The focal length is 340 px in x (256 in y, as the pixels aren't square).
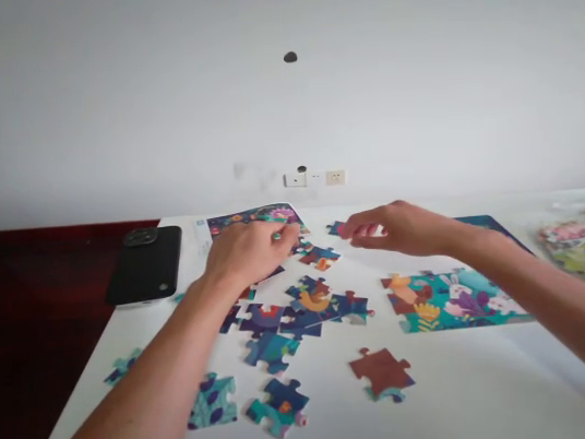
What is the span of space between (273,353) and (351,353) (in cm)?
8.1

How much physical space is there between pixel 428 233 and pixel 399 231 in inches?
1.34

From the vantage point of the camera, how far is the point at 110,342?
1.300 feet

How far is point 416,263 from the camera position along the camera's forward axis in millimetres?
470

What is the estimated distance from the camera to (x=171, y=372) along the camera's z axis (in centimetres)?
29.1

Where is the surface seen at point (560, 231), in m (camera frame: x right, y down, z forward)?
(0.376, 0.022, 0.476)

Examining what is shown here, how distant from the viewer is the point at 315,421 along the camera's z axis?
1.018ft

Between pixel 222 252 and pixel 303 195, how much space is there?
112.2cm

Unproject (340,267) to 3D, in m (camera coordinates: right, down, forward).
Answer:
(0.067, 0.087, 0.475)

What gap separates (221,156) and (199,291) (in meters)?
1.17

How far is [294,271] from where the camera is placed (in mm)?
472

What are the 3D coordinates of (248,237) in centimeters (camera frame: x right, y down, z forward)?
(-5.0, 2.6, 38.6)

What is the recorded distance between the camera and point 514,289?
30.8cm

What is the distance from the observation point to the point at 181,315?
335 millimetres

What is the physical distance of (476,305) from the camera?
404 millimetres

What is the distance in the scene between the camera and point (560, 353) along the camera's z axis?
1.152 ft

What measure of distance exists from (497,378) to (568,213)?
36.7cm

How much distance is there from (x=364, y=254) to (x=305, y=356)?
20.0 centimetres
